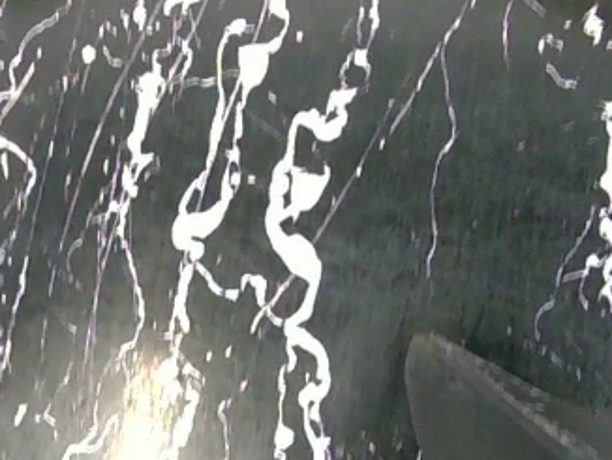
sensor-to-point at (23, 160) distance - 0.326 m
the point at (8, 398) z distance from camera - 0.301 m
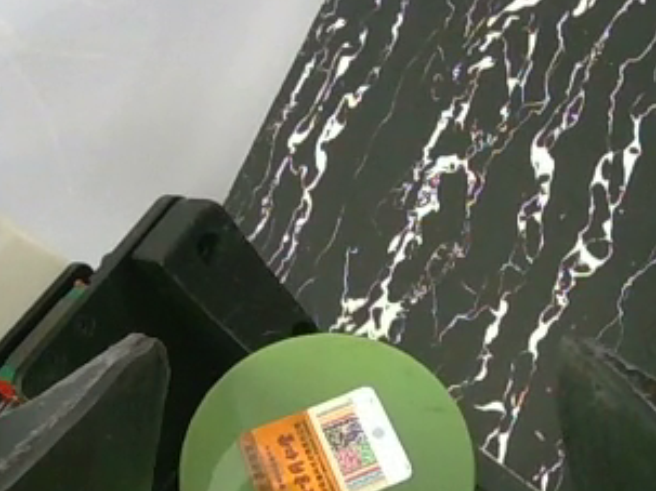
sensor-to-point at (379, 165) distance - 0.648 m
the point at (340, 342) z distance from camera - 0.154 m
